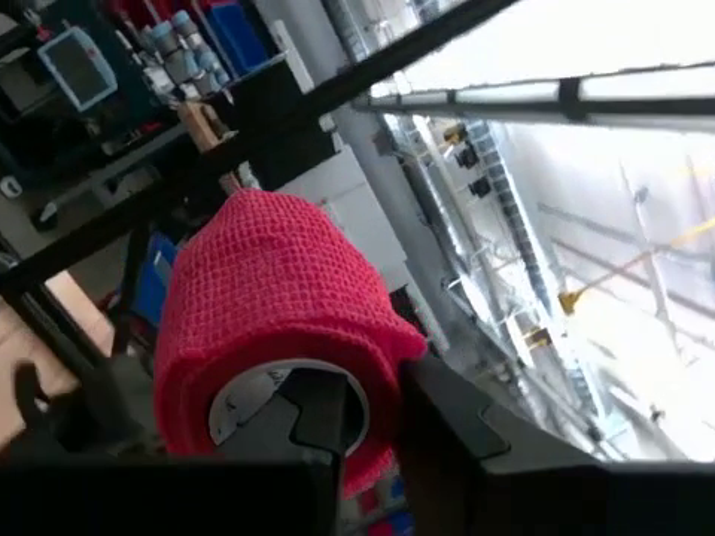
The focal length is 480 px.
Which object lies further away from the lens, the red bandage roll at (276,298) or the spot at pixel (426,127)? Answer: The more distant is the spot at pixel (426,127).
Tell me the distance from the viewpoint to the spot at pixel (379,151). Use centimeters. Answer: The camera is 514.2 cm from the spot at pixel (379,151).
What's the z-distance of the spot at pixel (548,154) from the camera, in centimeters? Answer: Approximately 388.4 cm.
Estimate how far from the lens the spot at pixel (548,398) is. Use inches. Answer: It's 200.6 in away.
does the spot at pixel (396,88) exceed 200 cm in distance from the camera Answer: yes
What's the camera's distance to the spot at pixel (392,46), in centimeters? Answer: It's about 63.1 cm away.
